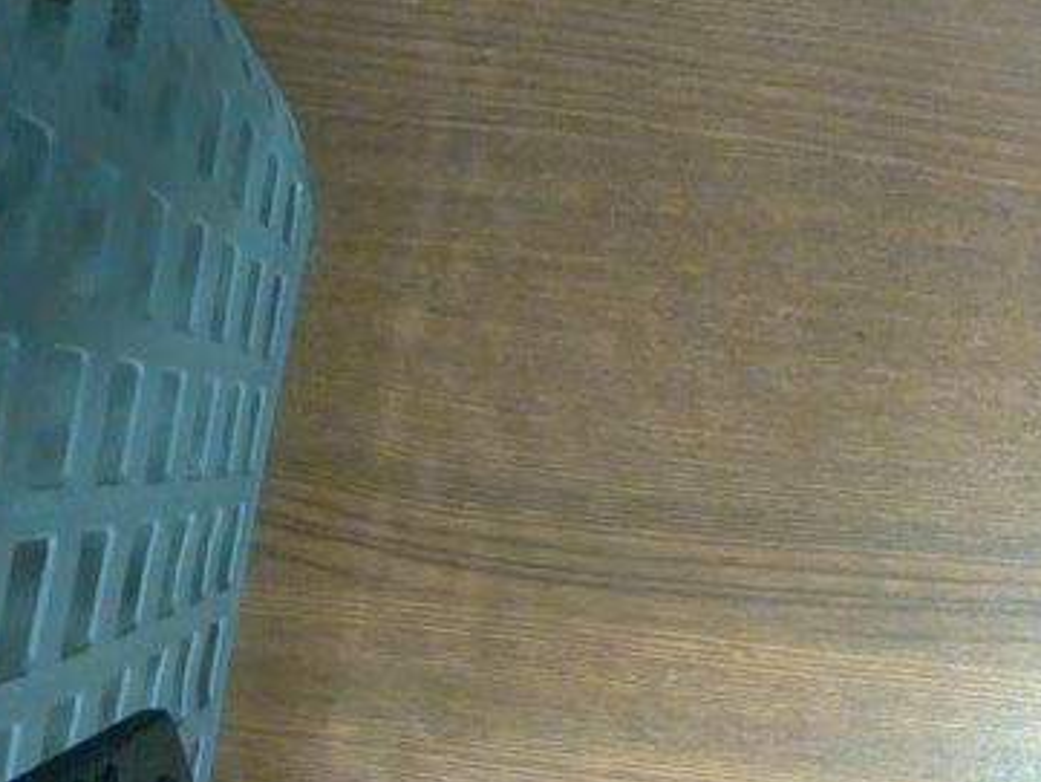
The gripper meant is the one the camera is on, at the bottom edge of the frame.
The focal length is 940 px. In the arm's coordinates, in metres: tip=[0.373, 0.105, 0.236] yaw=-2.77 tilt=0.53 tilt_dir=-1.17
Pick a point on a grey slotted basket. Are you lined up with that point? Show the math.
Grey slotted basket: at (24, 194)
Spot straight below the gripper: (665, 569)
Offset right in the picture ≈ -0.122 m
Offset up in the picture ≈ 0.082 m
Picture right, in the arm's axes = (cos(yaw), sin(yaw)) = (cos(-2.77), sin(-2.77)) = (-0.932, -0.363)
Picture up, in the arm's axes = (-sin(yaw), cos(yaw)) = (0.363, -0.932)
Move = offset right × picture right + offset up × picture up = -0.122 × (-0.932, -0.363) + 0.082 × (0.363, -0.932) = (0.143, -0.032) m
Goal = tip + move = (0.373, 0.105) + (0.143, -0.032) = (0.516, 0.073) m
Distance to move = √(0.143² + (-0.032)²) = 0.147 m
Lined up (within 0.02 m)? 0.147 ≥ 0.02, so no
